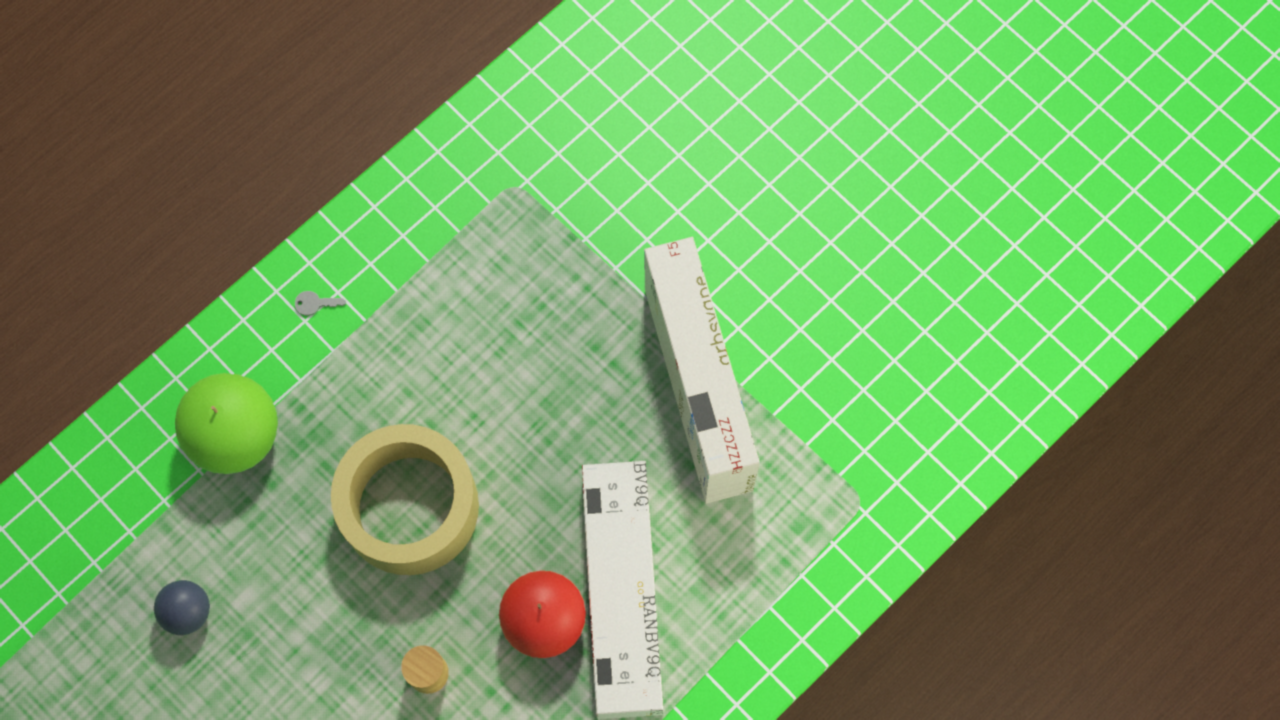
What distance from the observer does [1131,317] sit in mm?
1431

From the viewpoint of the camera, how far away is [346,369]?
142.2cm

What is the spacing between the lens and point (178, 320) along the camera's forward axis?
7.093 feet

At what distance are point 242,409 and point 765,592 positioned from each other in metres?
0.40

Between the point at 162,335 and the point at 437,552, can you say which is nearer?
the point at 437,552

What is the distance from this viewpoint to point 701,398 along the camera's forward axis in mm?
1319

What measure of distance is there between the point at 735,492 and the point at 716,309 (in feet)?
0.49

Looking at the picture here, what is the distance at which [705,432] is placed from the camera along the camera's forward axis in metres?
1.31

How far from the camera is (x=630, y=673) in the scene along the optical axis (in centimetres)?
131.8

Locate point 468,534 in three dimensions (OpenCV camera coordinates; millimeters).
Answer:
(-126, 129, 1369)

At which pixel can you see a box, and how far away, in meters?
(621, 590), 1.335 meters

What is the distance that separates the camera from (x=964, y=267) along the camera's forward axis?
1.44 metres

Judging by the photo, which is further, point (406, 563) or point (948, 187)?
point (948, 187)

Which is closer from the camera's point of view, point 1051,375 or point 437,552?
point 437,552

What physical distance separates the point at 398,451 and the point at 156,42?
1.08 m

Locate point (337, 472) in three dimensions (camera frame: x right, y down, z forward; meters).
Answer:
(-0.220, 0.082, 1.349)

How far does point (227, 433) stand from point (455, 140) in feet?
1.00

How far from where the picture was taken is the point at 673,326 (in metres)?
1.33
